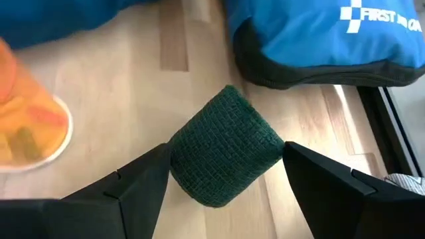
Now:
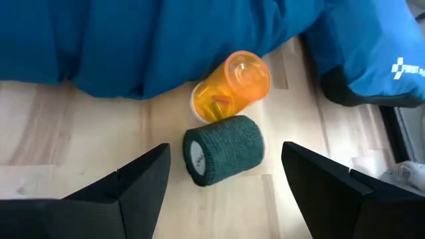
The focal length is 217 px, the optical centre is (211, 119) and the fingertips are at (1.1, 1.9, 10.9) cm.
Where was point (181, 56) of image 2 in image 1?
out of view
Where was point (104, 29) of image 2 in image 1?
out of view
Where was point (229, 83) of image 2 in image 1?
out of view
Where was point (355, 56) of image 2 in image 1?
[272, 0]
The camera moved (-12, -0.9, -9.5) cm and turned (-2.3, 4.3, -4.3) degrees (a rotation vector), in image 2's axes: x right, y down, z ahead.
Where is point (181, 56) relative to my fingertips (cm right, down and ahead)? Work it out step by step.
Match in image 1: out of view, so can't triangulate
Depth ≈ 14.2 cm
Right of the camera = (x - centre x) × depth / focal length = (181 - 211) × 14.2 / 217 = -2.0 cm
Down from the camera = (y - centre y) × depth / focal length = (56 - 119) × 14.2 / 217 = -4.1 cm
From the fingertips = (right, down, depth) - fingertips = (-2.0, -4.1, 14.2) - (1.1, 1.9, 10.9) = (-3.1, -6.0, 3.3) cm
Would closing now pinch that exact spot? no
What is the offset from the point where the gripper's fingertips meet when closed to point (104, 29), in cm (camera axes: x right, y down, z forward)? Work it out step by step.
Match in image 1: out of view, so can't triangulate
Depth ≈ 11.3 cm
Right of the camera ≈ -5.7 cm
Down from the camera ≈ -4.8 cm
From the fingertips = (right, down, depth) - fingertips = (-5.7, -4.8, 11.3) - (1.1, 1.9, 10.9) = (-6.8, -6.7, 0.4) cm
Would closing now pinch that exact spot? no
